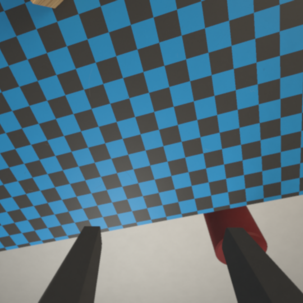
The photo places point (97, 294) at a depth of 1.7 m.
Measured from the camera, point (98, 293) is 1.7 m away.
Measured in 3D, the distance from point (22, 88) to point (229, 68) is 0.3 m.
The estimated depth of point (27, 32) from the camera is 0.3 m.
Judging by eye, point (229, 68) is 0.3 m from the camera.
